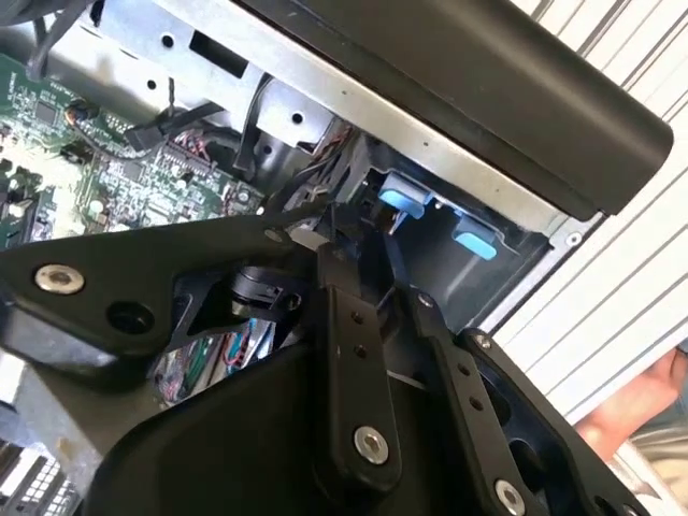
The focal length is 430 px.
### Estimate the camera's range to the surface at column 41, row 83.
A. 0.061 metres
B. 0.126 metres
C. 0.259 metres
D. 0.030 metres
C. 0.259 metres

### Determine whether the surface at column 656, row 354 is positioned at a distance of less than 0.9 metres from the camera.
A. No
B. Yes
B. Yes

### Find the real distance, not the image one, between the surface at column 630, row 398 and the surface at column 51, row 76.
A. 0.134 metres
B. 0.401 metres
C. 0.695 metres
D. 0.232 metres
C. 0.695 metres

